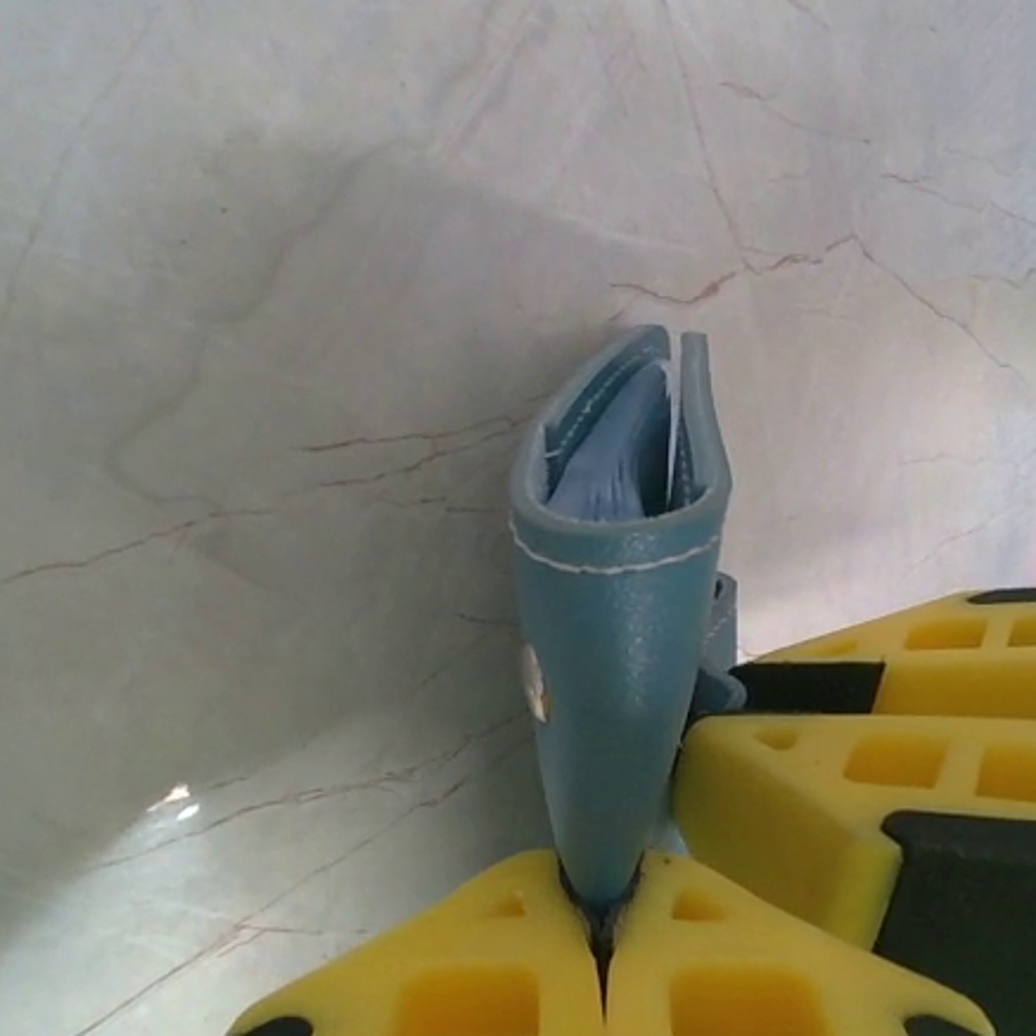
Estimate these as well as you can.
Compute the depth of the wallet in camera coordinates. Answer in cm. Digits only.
7.0
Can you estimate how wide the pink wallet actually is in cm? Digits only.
No pink wallet visible.
